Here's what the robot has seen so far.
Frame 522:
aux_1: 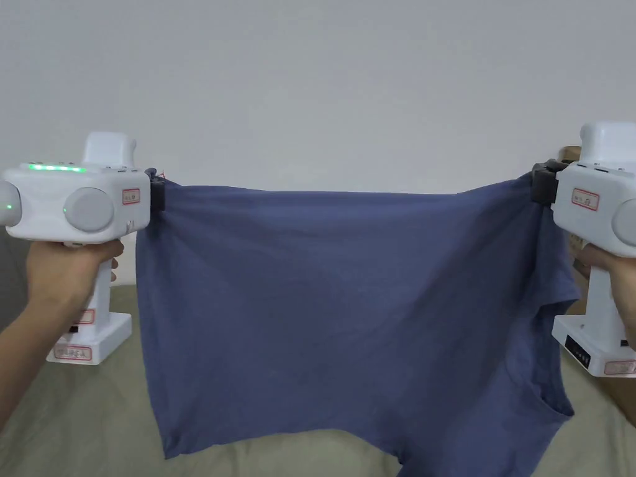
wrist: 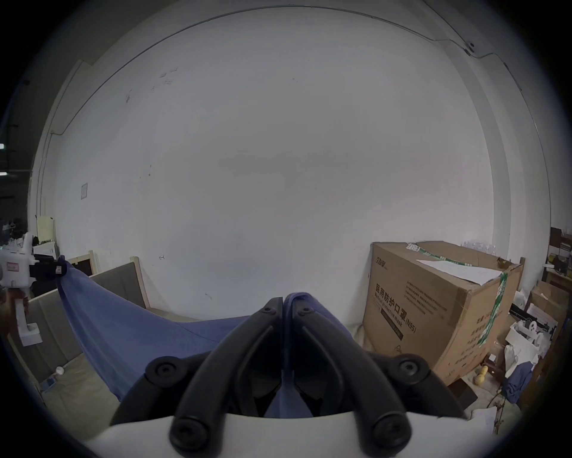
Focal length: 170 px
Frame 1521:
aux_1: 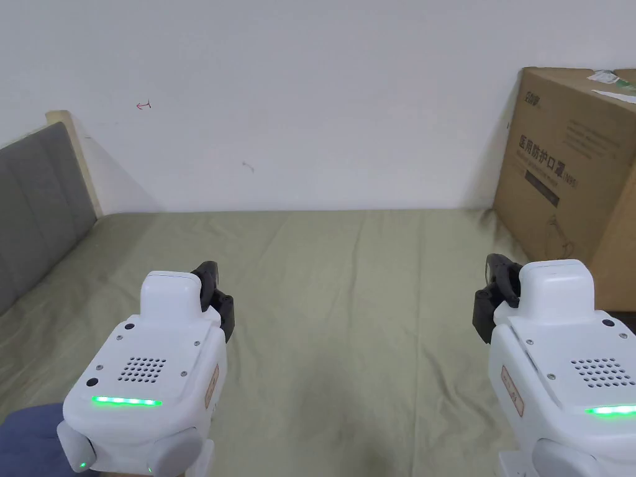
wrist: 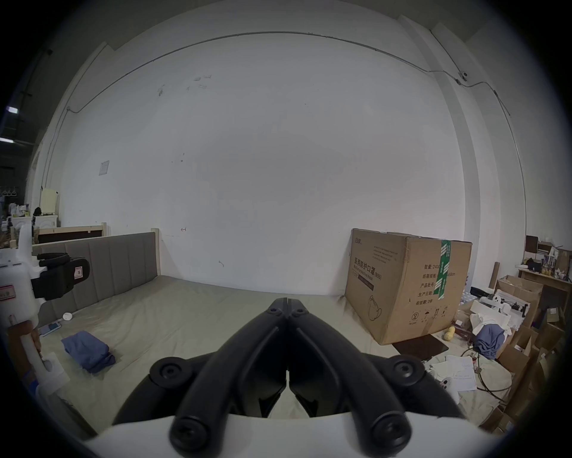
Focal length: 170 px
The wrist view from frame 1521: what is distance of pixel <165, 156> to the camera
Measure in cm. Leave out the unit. 113.8
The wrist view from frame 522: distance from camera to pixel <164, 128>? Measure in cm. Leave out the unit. 81.7
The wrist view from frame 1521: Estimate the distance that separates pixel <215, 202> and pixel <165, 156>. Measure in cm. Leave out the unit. 68.1
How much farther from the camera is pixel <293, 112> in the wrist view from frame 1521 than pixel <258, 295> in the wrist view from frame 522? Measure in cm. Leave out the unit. 23.2
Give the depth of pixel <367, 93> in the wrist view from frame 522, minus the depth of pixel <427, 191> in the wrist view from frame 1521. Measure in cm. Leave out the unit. -39.6
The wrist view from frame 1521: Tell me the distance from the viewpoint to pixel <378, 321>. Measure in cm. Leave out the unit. 64.6
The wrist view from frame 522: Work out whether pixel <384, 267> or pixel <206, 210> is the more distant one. pixel <206, 210>
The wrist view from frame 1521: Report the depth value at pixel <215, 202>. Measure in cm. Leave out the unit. 115.6
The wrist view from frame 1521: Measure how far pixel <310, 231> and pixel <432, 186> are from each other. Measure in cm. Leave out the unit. 119.7
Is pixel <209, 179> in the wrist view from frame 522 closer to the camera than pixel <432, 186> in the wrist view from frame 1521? Yes.
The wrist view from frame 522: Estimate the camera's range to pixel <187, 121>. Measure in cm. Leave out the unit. 80.7
